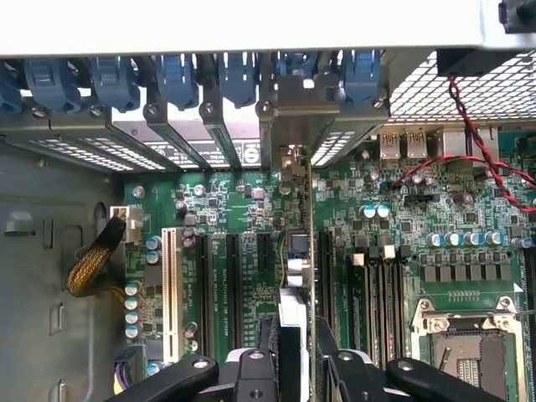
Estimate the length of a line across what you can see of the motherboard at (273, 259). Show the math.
Physical size: about 27.9 cm
Edges: (124, 249), (527, 277)
Size in pixels = sqrt((527 - 124)^2 + (277 - 249)^2) = 404 px
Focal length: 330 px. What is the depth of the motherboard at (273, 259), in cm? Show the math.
Distance = focal length * physical size / size in pixels = 330 * 27.9 / 404 = 22.8 cm
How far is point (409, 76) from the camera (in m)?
0.133
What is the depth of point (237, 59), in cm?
10.4
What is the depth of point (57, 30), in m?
0.077
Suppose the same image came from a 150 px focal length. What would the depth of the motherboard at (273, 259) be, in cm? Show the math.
Distance = focal length * physical size / size in pixels = 150 * 27.9 / 404 = 10.4 cm
